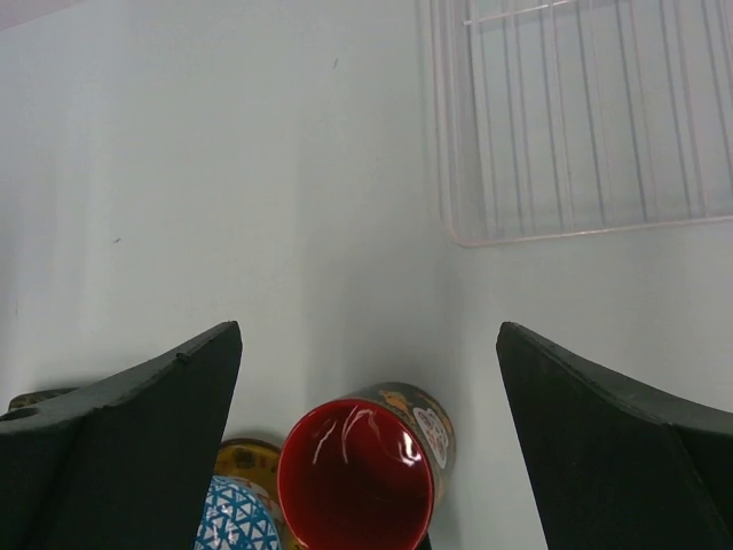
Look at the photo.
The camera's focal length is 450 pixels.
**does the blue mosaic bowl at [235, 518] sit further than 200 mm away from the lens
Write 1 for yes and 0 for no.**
1

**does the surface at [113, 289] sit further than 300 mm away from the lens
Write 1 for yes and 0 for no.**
1

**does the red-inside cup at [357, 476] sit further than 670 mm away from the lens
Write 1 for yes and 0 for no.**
0

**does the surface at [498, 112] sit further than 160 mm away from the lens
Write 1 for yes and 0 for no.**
1

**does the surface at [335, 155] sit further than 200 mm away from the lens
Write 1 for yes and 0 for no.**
1

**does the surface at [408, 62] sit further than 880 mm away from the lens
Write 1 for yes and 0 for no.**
0

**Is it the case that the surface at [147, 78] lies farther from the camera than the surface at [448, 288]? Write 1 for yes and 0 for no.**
1

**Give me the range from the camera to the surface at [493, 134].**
~391 mm.

